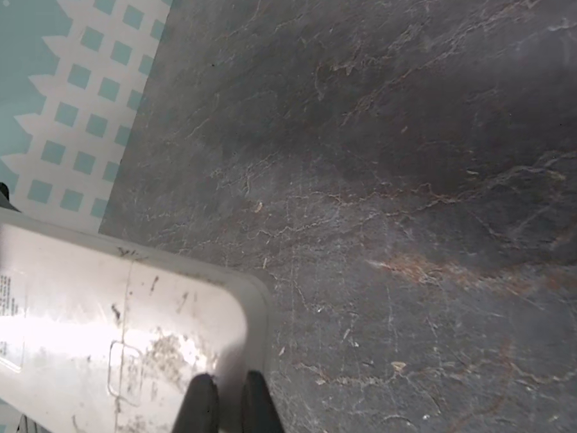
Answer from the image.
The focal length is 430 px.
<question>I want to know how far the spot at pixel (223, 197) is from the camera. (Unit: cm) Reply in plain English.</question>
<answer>I'd say 35.3 cm.</answer>
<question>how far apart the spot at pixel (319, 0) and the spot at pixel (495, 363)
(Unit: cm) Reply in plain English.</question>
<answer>Best guess: 24.4 cm.</answer>
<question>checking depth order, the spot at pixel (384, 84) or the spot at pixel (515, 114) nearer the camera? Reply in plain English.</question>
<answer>Should be the spot at pixel (515, 114).</answer>
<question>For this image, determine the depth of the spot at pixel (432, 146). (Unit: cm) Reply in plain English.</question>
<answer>That's 21.3 cm.</answer>
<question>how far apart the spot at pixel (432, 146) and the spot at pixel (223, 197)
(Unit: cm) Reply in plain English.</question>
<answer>Straight line: 18.7 cm.</answer>
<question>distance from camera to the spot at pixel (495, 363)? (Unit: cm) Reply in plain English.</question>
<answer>The spot at pixel (495, 363) sits about 17.5 cm away.</answer>
